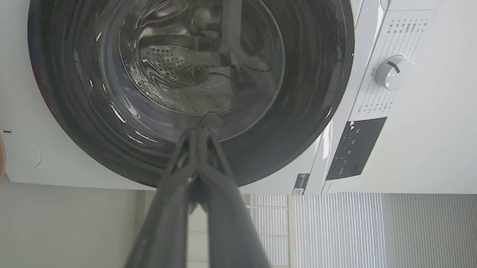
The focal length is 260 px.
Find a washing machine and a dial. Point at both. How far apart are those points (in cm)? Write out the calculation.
Washing machine: at (139, 36), depth: about 45.9 cm
Dial: at (394, 74), depth: about 42.7 cm
Offset in the image plane: about 43.3 cm
Depth offset = 45.9 - 42.7 = 3.2 cm
Distance = sqrt(offset in the image plane^2 + depth offset^2) = sqrt(43.3^2 + 3.2^2) = 43.4 cm
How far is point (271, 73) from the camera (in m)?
0.456
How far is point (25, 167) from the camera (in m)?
0.598
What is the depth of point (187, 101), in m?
0.527
